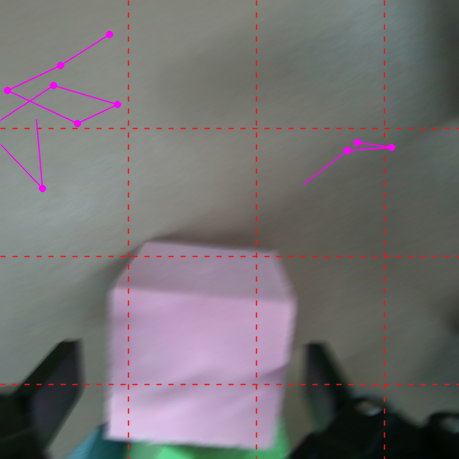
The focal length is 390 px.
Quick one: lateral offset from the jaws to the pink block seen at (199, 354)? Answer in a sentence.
To be in line with the pink block seen at (199, 354), the fingertips should slide 0.4 centimeters to the right.

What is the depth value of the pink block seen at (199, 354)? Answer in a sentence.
In this image, the depth of the pink block seen at (199, 354) is roughly 13.4 centimeters.

